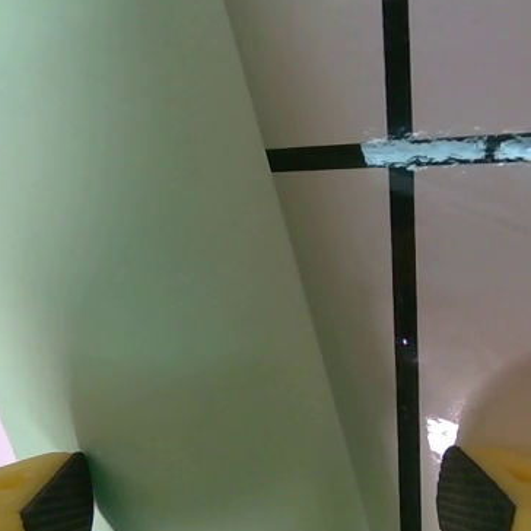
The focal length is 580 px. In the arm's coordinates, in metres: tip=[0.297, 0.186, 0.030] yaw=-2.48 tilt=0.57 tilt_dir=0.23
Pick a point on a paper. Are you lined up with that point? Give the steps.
Paper: at (107, 203)
Spot straight below the gripper: (287, 456)
Gap right in the picture ≈ -0.028 m
Gap up in the picture ≈ 0.044 m
Picture right, in the arm's axes = (cos(yaw), sin(yaw)) = (cos(-2.48), sin(-2.48)) = (-0.789, -0.614)
Picture up, in the arm's axes = (-sin(yaw), cos(yaw)) = (0.614, -0.789)
Move = gap right * picture right + gap up * picture up = -0.028 * (-0.789, -0.614) + 0.044 * (0.614, -0.789) = (0.049, -0.018) m
New position = tip + move = (0.297, 0.186) + (0.049, -0.018) = (0.346, 0.168) m
Distance to move = sqrt(0.049^2 + (-0.018)^2) = 0.052 m
Lined up (within 0.02 m)? 0.052 >= 0.02, so no
